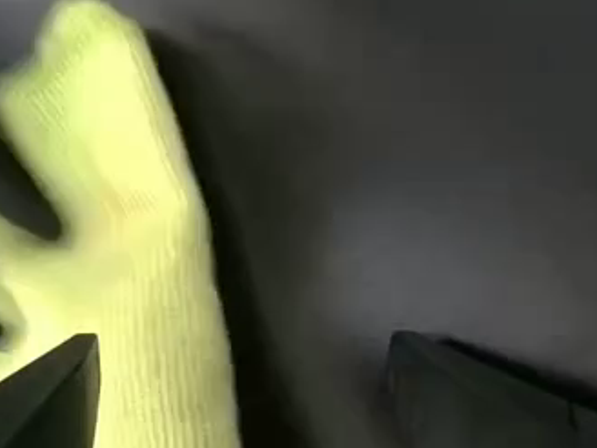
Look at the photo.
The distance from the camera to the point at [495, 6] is 111 millimetres.
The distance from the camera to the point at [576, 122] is 99 millimetres.
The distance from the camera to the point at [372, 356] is 112 millimetres.
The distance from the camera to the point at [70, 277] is 161 millimetres.
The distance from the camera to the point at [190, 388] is 127 millimetres.
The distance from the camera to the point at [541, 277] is 98 millimetres.
